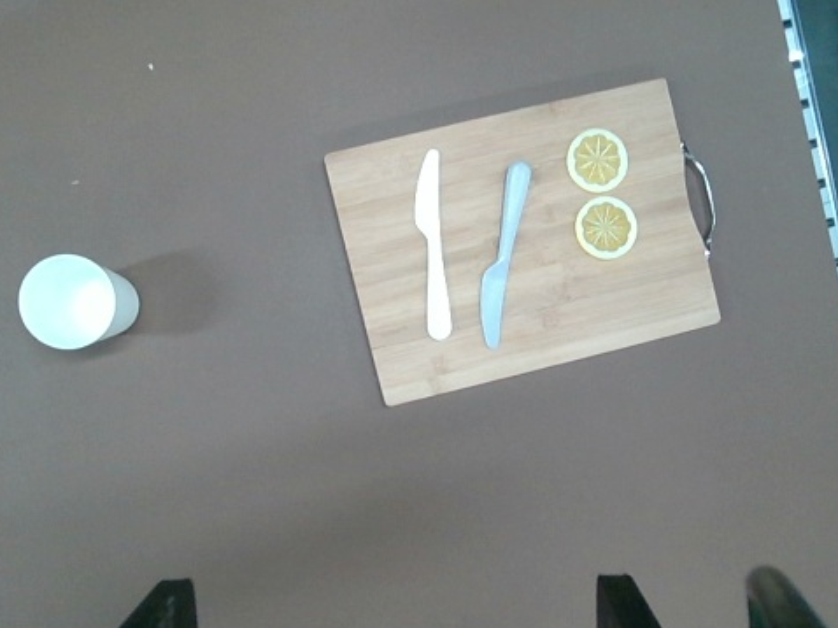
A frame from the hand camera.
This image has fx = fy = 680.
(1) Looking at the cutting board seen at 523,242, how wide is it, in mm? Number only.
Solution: 321
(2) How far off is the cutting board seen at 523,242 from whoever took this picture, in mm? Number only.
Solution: 626
